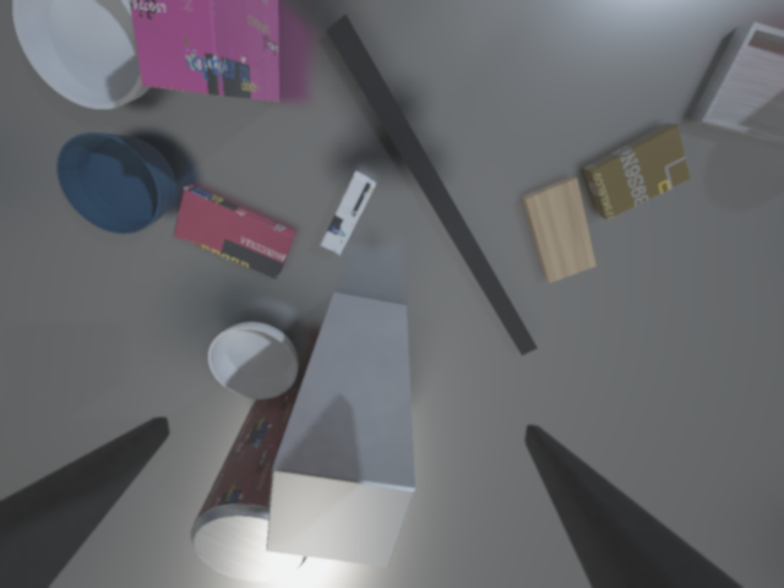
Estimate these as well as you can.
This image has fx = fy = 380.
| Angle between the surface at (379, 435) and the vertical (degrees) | 0 |
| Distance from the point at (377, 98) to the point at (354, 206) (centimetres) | 6 |
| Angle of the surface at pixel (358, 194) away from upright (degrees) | 90 |
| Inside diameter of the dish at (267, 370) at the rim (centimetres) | 6 |
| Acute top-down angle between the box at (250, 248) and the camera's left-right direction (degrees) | 26 |
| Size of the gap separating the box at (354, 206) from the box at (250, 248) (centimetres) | 2 |
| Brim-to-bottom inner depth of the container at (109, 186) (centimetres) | 2 |
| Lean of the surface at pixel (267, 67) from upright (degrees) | 0 |
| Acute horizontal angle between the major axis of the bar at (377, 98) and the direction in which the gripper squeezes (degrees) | 56 |
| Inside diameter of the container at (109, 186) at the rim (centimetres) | 6 |
